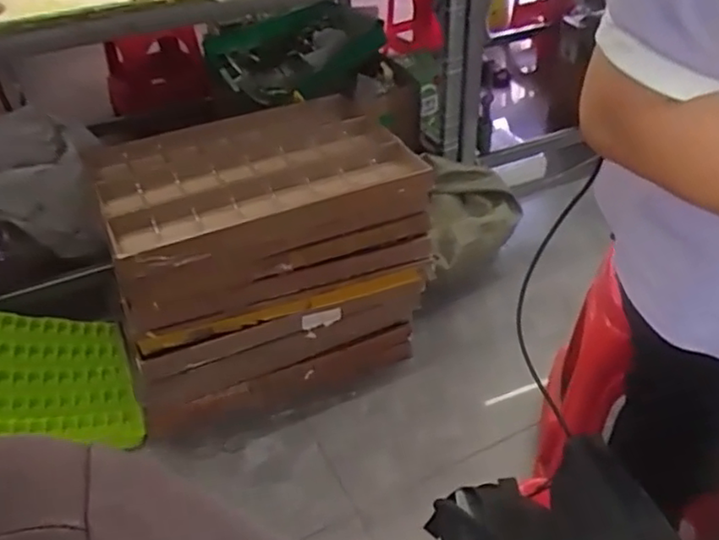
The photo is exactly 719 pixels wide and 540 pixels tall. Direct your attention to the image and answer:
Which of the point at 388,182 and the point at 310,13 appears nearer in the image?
the point at 388,182

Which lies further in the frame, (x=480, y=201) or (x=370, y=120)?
(x=480, y=201)

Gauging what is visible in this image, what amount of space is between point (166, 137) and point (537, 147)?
107.2 centimetres

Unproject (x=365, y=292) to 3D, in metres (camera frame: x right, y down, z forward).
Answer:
(0.014, 0.049, 1.405)

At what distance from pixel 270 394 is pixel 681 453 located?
0.904 metres

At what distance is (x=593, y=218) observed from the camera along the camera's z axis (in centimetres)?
183.5

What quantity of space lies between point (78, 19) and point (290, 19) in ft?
3.364

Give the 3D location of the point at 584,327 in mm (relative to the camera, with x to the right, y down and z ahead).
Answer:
(398, 101, 1134)

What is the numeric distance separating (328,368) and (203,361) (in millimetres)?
317

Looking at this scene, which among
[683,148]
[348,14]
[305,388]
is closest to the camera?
[683,148]

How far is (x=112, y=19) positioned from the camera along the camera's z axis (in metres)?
1.353

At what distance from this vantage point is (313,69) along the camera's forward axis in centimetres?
218.5

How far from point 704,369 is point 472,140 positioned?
1029 mm

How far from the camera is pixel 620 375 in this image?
3.395 feet

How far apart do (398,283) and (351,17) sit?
43.67 inches

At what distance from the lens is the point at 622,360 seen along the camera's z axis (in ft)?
3.390

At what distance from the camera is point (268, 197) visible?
4.392 feet

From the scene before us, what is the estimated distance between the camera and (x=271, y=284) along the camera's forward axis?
4.324 feet

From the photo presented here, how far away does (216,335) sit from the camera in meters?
1.329

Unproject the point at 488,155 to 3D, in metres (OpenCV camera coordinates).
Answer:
(0.385, -0.342, 1.906)

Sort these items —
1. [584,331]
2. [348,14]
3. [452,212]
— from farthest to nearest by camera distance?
[348,14] → [452,212] → [584,331]

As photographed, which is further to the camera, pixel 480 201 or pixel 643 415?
pixel 480 201

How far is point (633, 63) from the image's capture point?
17.00 inches
